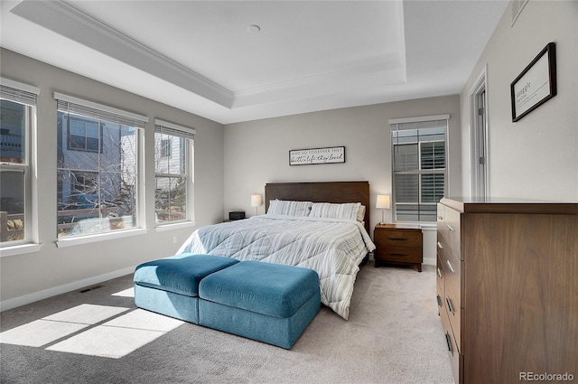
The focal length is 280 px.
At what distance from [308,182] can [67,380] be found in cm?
404

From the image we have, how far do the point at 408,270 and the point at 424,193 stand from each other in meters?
1.27

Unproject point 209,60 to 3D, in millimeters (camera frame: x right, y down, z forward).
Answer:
(-1013, -1690, 3586)

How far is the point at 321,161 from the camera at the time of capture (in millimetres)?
5031

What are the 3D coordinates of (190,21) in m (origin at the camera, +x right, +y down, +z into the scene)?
(-0.98, -1.68, 2.76)

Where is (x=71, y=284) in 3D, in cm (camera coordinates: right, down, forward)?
(-257, 109, 331)

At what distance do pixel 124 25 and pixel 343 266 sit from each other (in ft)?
10.7

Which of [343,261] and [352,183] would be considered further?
[352,183]

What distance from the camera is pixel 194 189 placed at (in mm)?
5211

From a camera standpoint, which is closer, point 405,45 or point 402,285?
point 405,45

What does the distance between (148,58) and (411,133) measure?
389cm

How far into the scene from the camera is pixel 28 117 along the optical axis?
9.97ft

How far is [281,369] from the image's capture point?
72.2 inches

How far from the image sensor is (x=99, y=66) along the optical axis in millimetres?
3170

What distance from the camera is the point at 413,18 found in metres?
2.36

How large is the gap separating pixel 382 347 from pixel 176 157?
431 cm

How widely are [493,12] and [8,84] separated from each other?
4.51 m

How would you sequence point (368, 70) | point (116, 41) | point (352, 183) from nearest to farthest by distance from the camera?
1. point (116, 41)
2. point (368, 70)
3. point (352, 183)

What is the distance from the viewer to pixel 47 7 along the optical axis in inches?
94.8

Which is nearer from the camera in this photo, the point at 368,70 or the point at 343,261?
the point at 343,261

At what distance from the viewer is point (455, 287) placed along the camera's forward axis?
4.75ft

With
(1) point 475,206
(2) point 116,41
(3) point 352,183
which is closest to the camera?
(1) point 475,206

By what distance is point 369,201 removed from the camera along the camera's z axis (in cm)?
465
